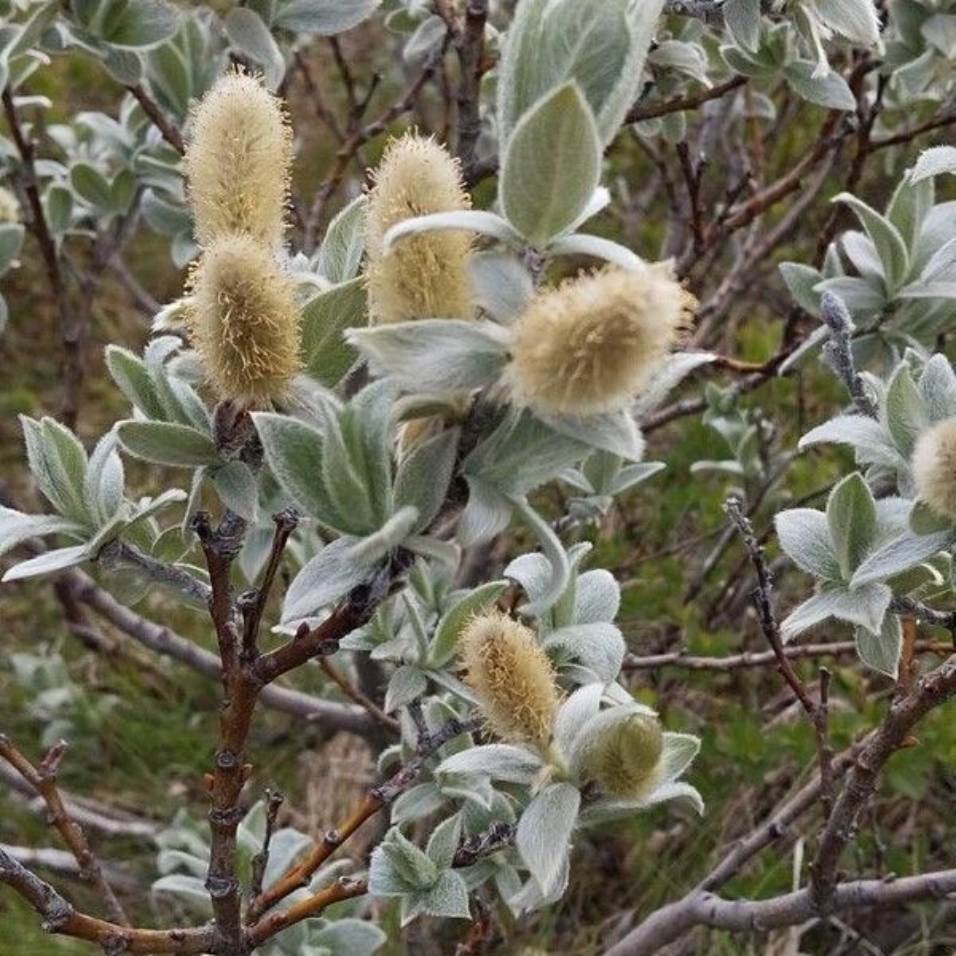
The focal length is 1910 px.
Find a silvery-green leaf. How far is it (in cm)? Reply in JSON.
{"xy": [550, 166], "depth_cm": 36.7}
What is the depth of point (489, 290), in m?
0.380
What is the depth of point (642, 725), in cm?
45.5
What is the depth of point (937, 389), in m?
0.499
